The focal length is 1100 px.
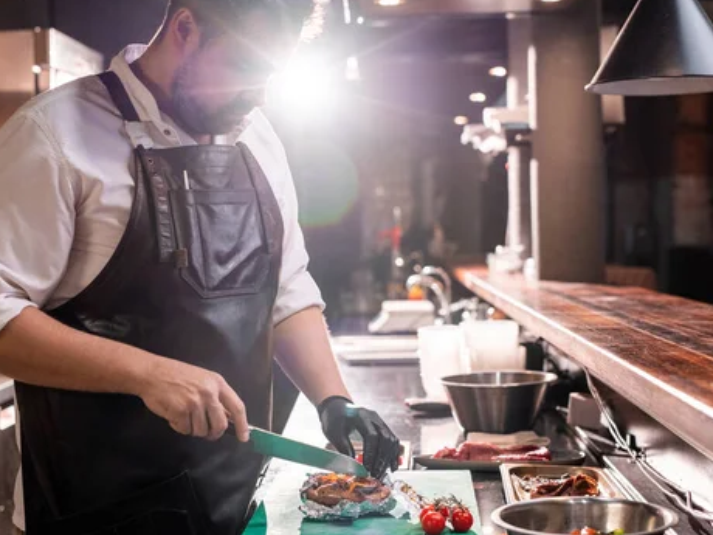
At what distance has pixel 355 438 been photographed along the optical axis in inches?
101

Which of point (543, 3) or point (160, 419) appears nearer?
point (160, 419)

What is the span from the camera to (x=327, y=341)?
2.53 meters

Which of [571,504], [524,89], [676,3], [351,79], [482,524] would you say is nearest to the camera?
[571,504]

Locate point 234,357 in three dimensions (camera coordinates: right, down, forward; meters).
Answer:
(-0.25, 0.18, 2.22)

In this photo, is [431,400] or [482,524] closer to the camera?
[482,524]

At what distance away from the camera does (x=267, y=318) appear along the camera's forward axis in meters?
2.33

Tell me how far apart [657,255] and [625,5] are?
2687mm

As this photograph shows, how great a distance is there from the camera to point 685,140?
39.4 ft

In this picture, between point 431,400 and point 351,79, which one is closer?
point 431,400

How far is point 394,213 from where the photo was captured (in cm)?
1106

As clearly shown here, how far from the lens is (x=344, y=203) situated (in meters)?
11.0

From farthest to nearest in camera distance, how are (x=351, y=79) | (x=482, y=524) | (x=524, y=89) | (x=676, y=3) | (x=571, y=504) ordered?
(x=351, y=79) → (x=524, y=89) → (x=676, y=3) → (x=482, y=524) → (x=571, y=504)

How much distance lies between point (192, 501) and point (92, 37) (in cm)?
590

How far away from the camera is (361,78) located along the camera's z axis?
9289 millimetres

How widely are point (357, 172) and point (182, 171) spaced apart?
354 inches

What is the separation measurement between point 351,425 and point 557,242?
3.53m

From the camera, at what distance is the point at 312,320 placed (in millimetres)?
2538

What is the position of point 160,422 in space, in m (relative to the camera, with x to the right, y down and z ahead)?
(-0.38, 0.30, 2.10)

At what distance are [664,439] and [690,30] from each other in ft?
4.23

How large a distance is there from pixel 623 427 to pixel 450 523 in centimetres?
105

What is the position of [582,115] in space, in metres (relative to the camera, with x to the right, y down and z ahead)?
(1.13, -0.76, 5.56)

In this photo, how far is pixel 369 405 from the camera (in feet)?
11.9
